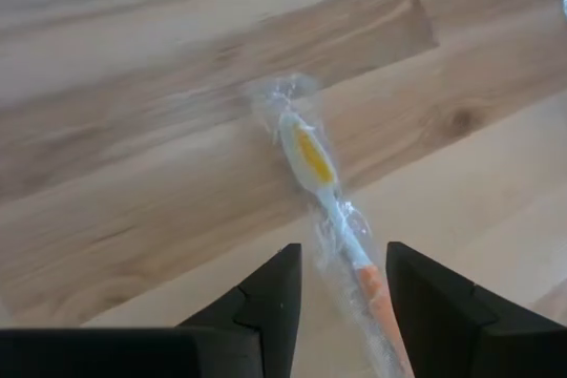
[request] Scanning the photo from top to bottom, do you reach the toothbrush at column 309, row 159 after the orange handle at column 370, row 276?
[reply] No.
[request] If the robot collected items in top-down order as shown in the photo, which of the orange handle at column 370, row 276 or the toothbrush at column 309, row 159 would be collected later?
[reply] The orange handle.
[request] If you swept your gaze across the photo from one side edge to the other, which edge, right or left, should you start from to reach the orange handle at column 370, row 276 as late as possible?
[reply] Left.
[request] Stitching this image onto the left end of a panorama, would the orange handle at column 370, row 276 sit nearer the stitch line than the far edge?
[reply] Yes.
